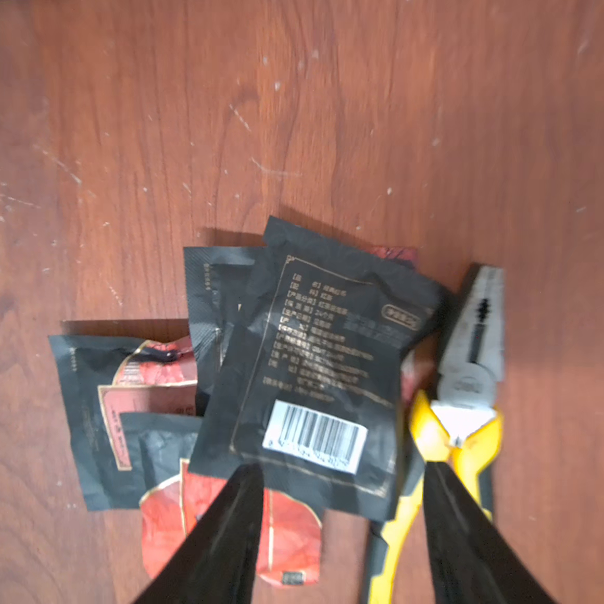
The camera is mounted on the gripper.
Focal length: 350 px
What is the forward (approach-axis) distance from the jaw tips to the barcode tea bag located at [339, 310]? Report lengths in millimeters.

49

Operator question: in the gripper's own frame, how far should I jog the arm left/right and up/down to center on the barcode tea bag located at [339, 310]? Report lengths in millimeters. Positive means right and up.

[-4, 24]

